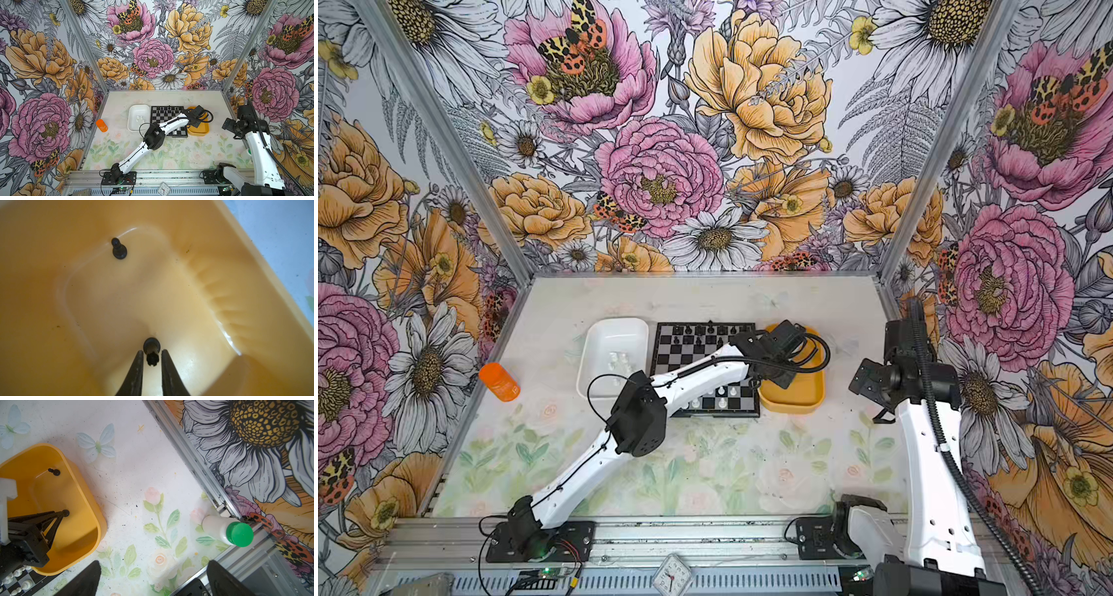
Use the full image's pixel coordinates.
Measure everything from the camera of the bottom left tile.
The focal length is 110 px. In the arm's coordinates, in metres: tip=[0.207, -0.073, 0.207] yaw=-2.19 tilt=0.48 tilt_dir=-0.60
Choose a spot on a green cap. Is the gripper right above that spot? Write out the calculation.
Green cap: pixel (227, 531)
Where the gripper would land: (153, 524)
Gap right in the picture: about 0.138 m
Gap up in the picture: about 0.005 m, ignoring height (the point only appears below the landing spot because of the viewpoint)
Picture right, in the arm's axes = (cos(yaw), sin(yaw)) = (cos(-2.19), sin(-2.19)) = (-0.580, -0.814)
Picture up, in the arm's axes = (-sin(yaw), cos(yaw)) = (0.814, -0.580)
Move = gap right * picture right + gap up * picture up = 0.138 * (-0.580, -0.814) + 0.005 * (0.814, -0.580) = (-0.076, -0.115) m
Target = tip + move = (0.207, -0.073) + (-0.076, -0.115) = (0.131, -0.188) m
Length of the move = sqrt((-0.076)^2 + (-0.115)^2) = 0.138 m
Lined up (within 0.02 m)? 0.138 >= 0.02, so no
